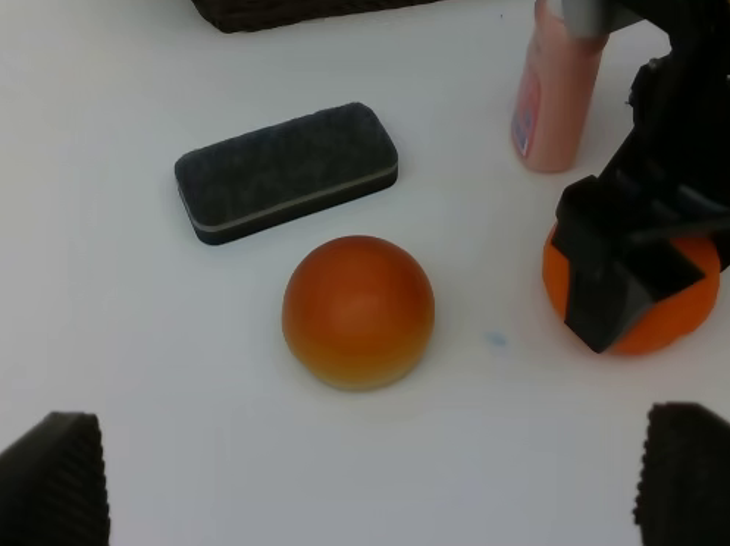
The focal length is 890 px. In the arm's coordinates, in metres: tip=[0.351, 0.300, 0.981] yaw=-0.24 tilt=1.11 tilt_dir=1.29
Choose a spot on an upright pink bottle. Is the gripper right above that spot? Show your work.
Upright pink bottle: pixel (557, 82)
Where the gripper would land: below the picture
Gap right in the picture ~ 0.110 m
Gap up in the picture ~ 0.268 m
Picture right, in the arm's axes = (cos(yaw), sin(yaw)) = (cos(-0.24), sin(-0.24)) = (0.971, -0.238)
Picture up, in the arm's axes = (-sin(yaw), cos(yaw)) = (0.238, 0.971)
Move = gap right * picture right + gap up * picture up = 0.110 * (0.971, -0.238) + 0.268 * (0.238, 0.971) = (0.171, 0.234) m
Goal = tip + move = (0.351, 0.300) + (0.171, 0.234) = (0.522, 0.534) m
Length of the move = sqrt(0.171**2 + 0.234**2) = 0.290 m
Lined up (within 0.02 m)? 0.290 >= 0.02, so no
